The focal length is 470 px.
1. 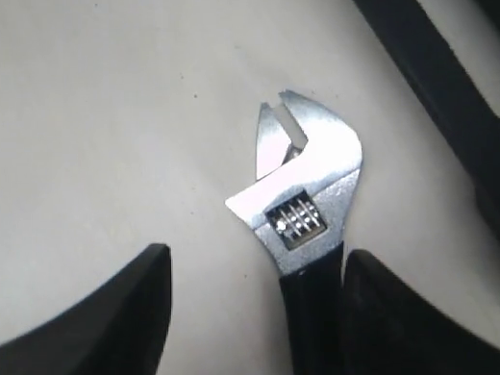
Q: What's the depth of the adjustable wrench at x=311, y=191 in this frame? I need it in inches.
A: Approx. 6.8 inches.
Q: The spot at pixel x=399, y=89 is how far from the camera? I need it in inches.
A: Approx. 7.0 inches.
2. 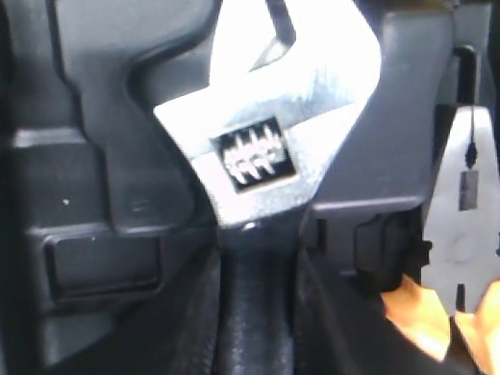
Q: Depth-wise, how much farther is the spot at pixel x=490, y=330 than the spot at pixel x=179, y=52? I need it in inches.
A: Approx. 1.4 inches.
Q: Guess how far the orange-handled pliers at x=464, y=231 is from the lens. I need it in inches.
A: Approx. 5.6 inches.
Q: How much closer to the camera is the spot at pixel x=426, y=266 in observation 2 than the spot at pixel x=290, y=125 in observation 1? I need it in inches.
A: 1.3 inches.
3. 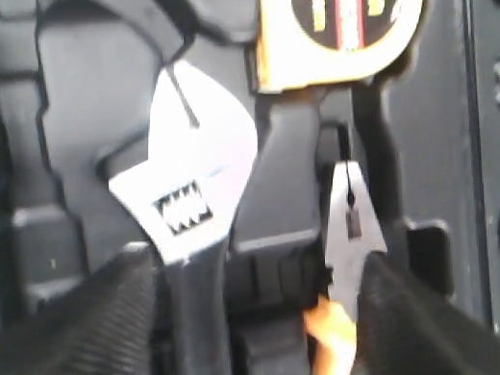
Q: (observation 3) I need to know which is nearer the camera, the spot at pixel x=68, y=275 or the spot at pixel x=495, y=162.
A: The spot at pixel x=68, y=275.
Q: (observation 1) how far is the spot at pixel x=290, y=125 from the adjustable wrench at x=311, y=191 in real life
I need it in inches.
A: Approx. 1.0 inches.
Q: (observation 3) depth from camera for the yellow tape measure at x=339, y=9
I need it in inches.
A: Approx. 6.6 inches.
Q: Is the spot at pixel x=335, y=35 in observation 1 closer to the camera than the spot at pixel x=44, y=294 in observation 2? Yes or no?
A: No.
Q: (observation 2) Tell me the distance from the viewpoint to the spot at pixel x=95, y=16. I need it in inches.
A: Approx. 4.2 inches.
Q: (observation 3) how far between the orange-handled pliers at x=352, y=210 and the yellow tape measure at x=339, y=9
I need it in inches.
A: Approx. 3.0 inches.
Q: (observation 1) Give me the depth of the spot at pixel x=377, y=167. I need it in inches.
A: Approx. 6.9 inches.
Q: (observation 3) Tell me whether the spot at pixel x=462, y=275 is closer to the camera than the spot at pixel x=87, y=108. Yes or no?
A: No.
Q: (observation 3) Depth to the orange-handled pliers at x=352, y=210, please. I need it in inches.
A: Approx. 7.5 inches.
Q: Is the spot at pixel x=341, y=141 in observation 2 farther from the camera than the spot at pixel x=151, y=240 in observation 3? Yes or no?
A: No.
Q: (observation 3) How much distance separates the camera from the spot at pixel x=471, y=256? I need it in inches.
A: Approx. 7.4 inches.
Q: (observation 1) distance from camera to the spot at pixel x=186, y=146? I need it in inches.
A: Approx. 7.2 inches.
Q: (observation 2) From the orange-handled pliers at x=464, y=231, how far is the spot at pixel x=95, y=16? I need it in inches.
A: Approx. 4.6 inches.
